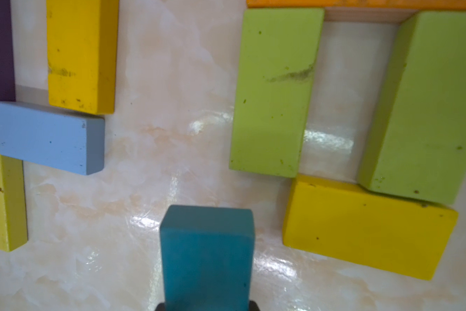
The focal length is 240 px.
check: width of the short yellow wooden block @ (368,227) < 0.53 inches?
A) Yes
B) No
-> B
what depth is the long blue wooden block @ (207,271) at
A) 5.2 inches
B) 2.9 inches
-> B
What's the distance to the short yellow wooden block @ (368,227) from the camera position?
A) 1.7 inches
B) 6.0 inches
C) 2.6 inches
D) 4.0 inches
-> D
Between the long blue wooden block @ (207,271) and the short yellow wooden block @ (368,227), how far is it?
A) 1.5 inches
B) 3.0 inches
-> B
